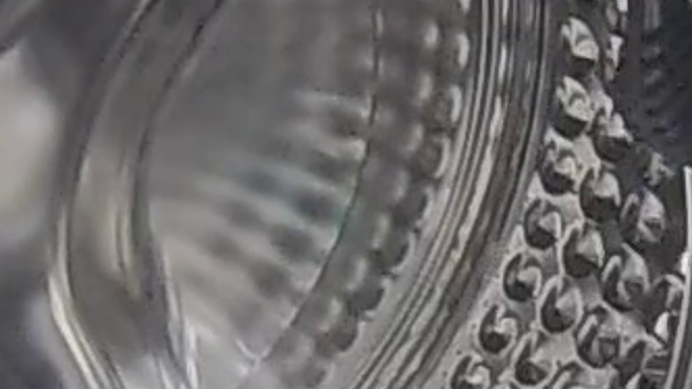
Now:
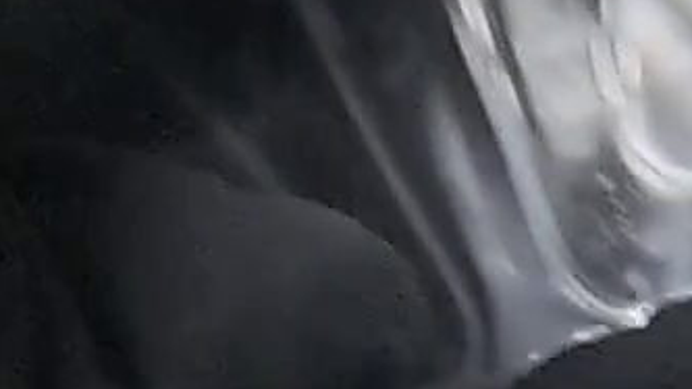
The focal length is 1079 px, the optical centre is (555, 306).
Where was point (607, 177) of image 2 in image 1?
out of view
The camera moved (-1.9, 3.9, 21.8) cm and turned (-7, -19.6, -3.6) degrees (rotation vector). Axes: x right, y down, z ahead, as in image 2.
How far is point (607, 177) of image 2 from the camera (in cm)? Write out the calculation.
In image 1: out of view, so can't triangulate
Depth ≈ 27.6 cm
